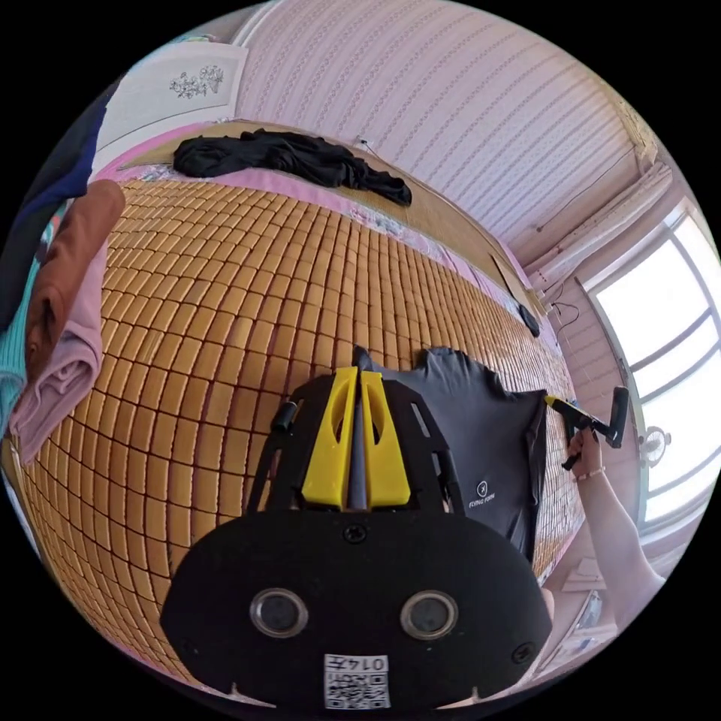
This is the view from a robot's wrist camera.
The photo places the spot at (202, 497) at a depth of 13 cm.
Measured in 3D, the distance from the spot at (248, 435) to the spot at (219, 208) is 39 cm.
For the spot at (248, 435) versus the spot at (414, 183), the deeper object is the spot at (414, 183).
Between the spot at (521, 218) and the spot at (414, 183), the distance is 103 cm.
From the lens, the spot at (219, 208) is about 26 cm away.
